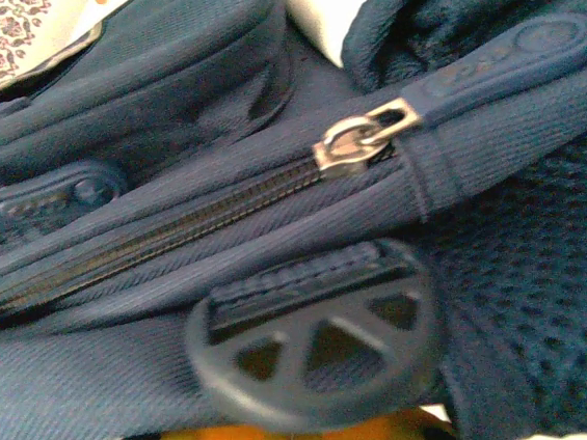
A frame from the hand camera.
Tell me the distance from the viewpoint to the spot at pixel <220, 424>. 64 millimeters
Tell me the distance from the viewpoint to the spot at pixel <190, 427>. 63 millimeters
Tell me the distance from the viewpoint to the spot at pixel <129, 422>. 64 millimeters
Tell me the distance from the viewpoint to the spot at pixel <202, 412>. 63 millimeters
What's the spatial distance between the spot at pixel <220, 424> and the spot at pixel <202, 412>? 4 millimeters
